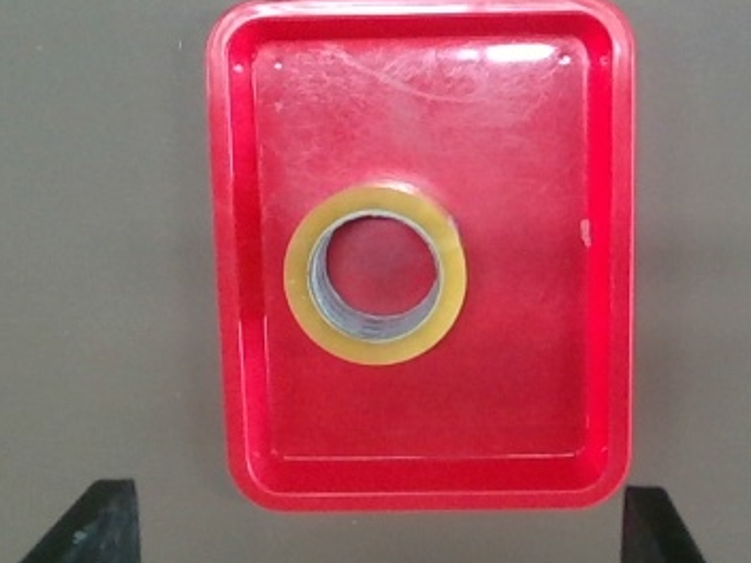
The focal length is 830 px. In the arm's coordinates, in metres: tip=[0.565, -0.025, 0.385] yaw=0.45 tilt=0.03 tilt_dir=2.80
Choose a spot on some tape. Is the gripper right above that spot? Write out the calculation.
Tape: pixel (368, 340)
Spot straight below the gripper: (433, 253)
Offset right in the image ≈ -0.041 m
Offset up in the image ≈ -0.053 m
Image right, in the arm's axes = (cos(yaw), sin(yaw)) = (cos(0.45), sin(0.45)) = (0.900, 0.435)
Image up, in the arm's axes = (-sin(yaw), cos(yaw)) = (-0.435, 0.900)
Move = offset right * image right + offset up * image up = -0.041 * (0.900, 0.435) + (-0.053) * (-0.435, 0.900) = (-0.014, -0.066) m
Goal = tip + move = (0.565, -0.025) + (-0.014, -0.066) = (0.551, -0.091) m
Length of the move = sqrt((-0.014)^2 + (-0.066)^2) = 0.067 m
Lined up (within 0.02 m)? 0.067 >= 0.02, so no
